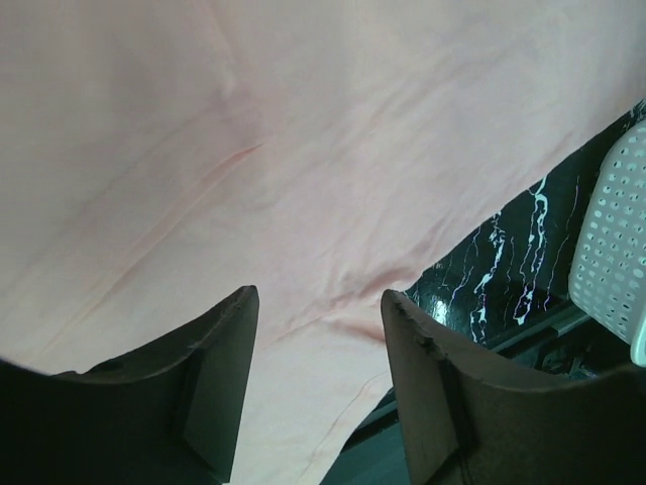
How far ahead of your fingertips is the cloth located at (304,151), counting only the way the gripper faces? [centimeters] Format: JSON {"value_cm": 9.1}
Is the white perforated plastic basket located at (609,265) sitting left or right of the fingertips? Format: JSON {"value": "right"}
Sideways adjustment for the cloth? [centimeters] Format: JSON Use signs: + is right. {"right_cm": -0.9}
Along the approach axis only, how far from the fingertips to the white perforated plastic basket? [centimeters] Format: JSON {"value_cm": 12.8}
